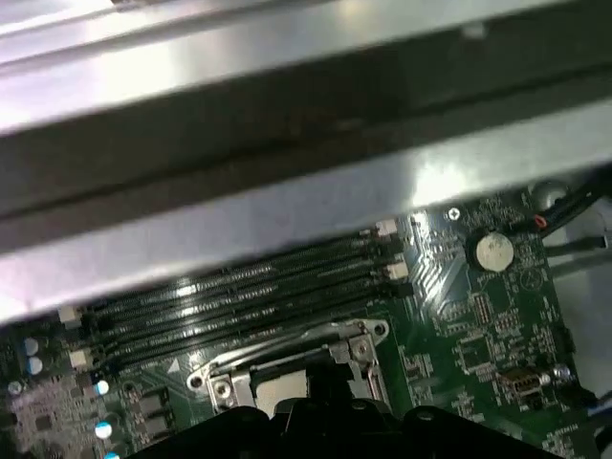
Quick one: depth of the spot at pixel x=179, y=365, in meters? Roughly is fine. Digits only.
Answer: 0.19
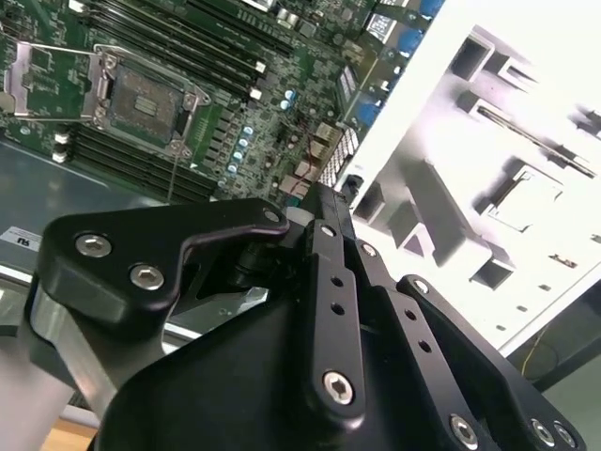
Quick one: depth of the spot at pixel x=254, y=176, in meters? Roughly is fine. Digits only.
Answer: 0.37
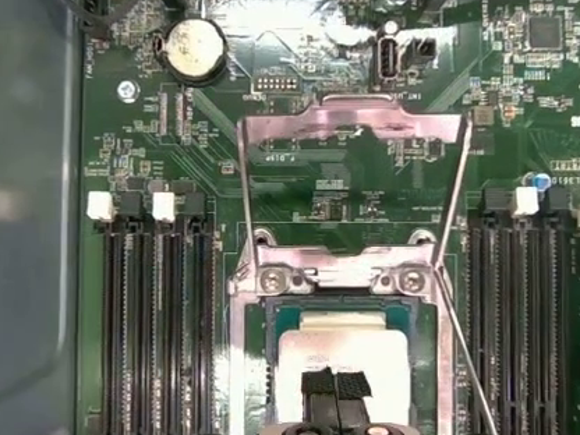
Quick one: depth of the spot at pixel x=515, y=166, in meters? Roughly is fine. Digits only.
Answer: 0.19
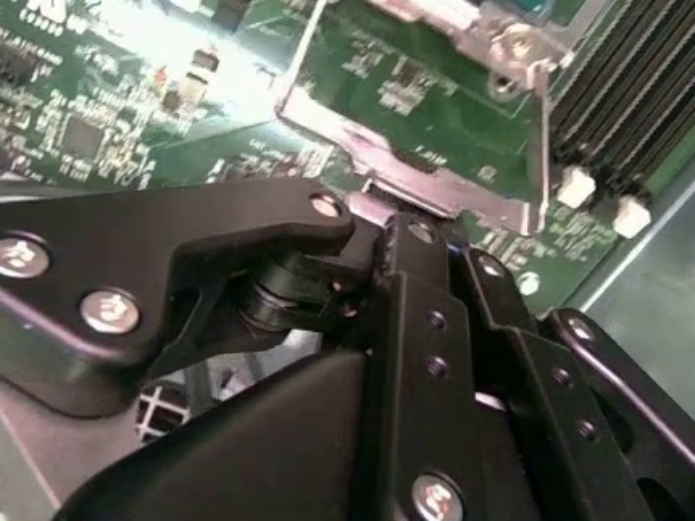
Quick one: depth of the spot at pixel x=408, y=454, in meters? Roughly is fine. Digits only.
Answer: 0.07
